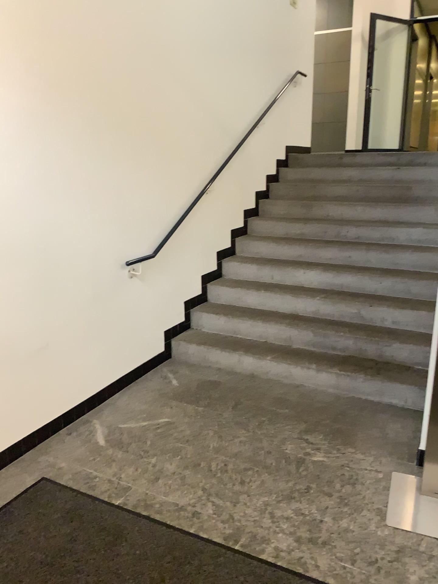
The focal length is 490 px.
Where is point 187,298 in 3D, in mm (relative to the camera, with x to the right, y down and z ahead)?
(-262, 112, 4117)

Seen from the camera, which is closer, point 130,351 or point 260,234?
point 130,351

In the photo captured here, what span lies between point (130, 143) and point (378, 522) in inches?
99.8

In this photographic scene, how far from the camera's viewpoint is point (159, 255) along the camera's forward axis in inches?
142

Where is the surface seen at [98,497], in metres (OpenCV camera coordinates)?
(-0.56, 0.99, 2.27)

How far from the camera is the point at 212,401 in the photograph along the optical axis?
3188 millimetres

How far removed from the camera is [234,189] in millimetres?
4734

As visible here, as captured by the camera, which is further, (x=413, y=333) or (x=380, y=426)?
(x=413, y=333)

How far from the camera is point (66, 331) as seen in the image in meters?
2.82

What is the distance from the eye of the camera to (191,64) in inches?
147

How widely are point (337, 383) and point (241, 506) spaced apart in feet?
4.40

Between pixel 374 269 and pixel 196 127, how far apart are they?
6.12 feet

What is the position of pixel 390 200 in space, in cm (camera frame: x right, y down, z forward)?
(173, -85, 489)

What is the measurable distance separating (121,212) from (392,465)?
7.10 feet

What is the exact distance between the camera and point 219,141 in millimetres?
4301

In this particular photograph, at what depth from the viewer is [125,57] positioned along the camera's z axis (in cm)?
302

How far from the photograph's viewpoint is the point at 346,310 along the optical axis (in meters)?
3.76

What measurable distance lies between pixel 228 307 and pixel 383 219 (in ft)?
5.78

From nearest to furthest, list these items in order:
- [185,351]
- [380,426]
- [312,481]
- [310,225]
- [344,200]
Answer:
[312,481], [380,426], [185,351], [310,225], [344,200]

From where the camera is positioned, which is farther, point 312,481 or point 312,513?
point 312,481

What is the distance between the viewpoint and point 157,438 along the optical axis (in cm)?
276

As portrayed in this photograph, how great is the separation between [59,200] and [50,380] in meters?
1.01

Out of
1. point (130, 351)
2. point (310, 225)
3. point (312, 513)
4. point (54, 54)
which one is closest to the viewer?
point (312, 513)
